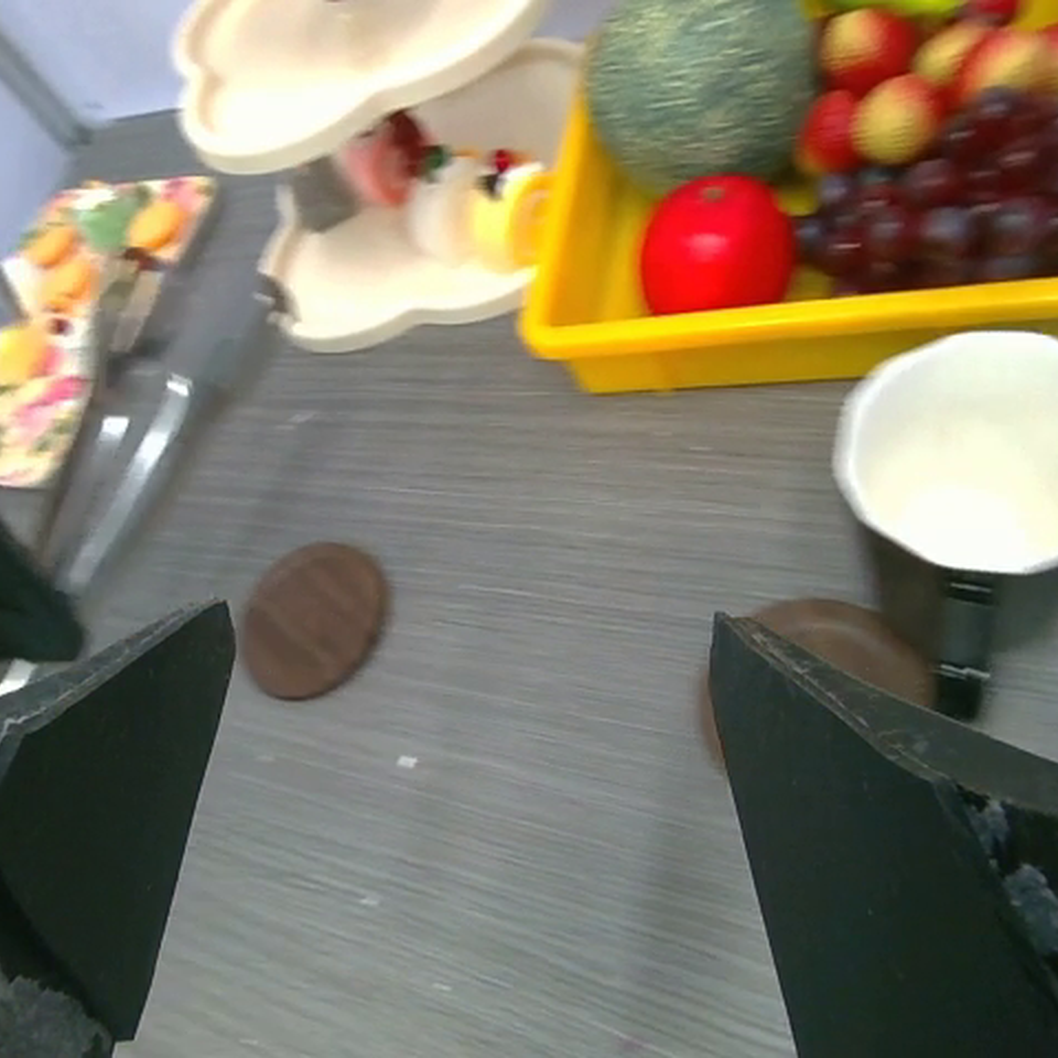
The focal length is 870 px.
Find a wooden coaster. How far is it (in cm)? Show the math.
Location: (314, 616)
Endpoints: (275, 695), (349, 547)
Span in the image = √((349 - 275)² + (695 - 547)²) = 165 px
True span ≈ 8.7 cm
Depth = focal length × true span / span in the image = 870 × 8.7 / 165 = 45.9 cm
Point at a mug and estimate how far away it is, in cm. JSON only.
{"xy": [999, 452], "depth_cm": 26.8}
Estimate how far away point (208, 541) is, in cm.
52.3
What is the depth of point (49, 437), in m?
0.632
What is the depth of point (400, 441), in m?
0.500
